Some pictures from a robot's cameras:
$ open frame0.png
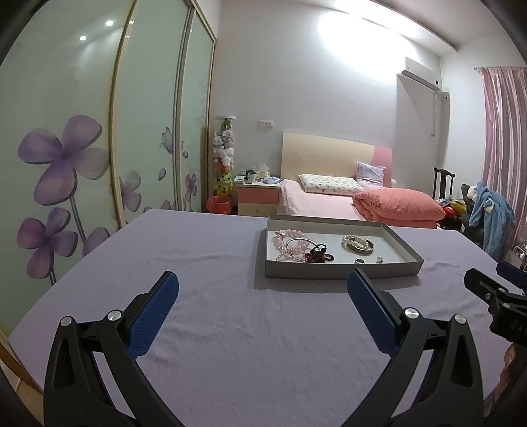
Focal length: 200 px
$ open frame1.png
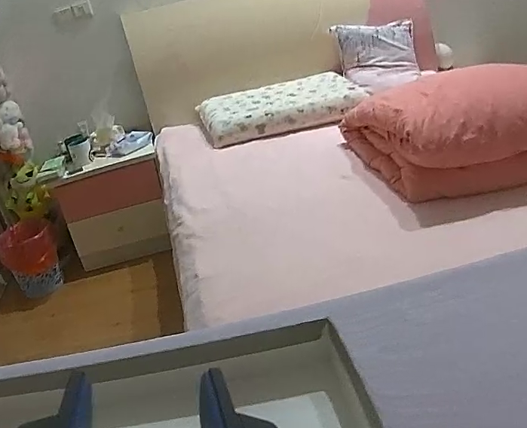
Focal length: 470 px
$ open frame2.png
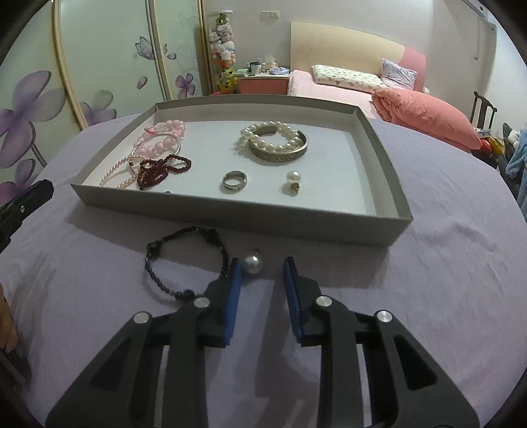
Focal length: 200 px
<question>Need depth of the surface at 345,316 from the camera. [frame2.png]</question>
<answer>0.2ft.</answer>
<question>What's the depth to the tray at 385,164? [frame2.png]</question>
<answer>0.5ft.</answer>
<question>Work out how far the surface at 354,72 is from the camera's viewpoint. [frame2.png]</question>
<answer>4.5ft.</answer>
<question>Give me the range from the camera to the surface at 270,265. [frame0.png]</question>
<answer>1.0ft.</answer>
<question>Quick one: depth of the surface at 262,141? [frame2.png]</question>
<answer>0.7ft.</answer>
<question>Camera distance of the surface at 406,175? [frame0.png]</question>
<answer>7.7ft.</answer>
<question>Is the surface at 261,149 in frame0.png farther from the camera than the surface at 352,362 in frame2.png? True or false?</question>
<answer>True.</answer>
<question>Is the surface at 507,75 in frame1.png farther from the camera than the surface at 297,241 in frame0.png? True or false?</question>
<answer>True.</answer>
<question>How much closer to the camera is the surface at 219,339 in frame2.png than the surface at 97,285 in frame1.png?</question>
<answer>5.8ft.</answer>
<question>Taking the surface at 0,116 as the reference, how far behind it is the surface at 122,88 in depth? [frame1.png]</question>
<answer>1.0ft.</answer>
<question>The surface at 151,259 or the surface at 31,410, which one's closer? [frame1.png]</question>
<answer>The surface at 31,410.</answer>
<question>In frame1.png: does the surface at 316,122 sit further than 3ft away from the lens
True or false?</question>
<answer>True.</answer>
